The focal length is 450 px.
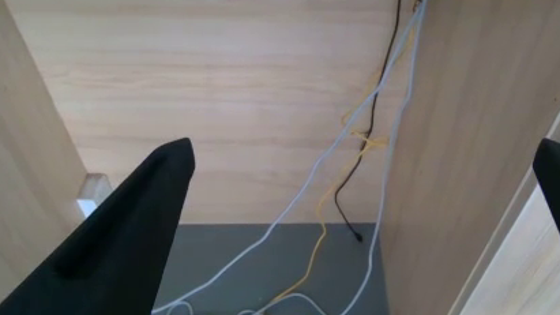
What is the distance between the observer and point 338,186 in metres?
1.143

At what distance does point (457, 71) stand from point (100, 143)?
0.804 m

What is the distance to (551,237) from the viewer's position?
0.467m

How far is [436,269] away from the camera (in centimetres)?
70.3

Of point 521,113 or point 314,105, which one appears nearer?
point 521,113

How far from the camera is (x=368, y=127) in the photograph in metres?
0.999

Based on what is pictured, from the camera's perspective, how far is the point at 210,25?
2.837 ft

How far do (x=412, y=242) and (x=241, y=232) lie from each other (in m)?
0.519

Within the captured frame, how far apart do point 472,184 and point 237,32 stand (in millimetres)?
519

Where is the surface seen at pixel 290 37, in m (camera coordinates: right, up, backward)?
(0.024, 0.224, -0.868)

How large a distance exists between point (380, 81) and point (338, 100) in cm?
9.9

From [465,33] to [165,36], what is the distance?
21.52 inches

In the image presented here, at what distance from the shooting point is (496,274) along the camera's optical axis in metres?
0.526

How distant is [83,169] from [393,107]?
2.366 feet

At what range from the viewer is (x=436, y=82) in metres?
0.719

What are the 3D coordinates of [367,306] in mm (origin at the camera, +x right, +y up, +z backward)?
(214, -362, -1081)

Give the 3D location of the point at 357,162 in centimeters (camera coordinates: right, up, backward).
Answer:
(18.9, -1.4, -107.9)

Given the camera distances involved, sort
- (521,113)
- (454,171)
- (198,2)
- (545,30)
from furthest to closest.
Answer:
(198,2) → (454,171) → (521,113) → (545,30)

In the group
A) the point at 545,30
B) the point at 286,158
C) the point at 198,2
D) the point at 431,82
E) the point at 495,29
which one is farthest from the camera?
the point at 286,158

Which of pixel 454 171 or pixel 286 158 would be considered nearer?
pixel 454 171

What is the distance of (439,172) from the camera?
0.703m

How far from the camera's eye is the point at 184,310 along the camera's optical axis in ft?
3.647

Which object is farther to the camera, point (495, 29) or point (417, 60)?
point (417, 60)
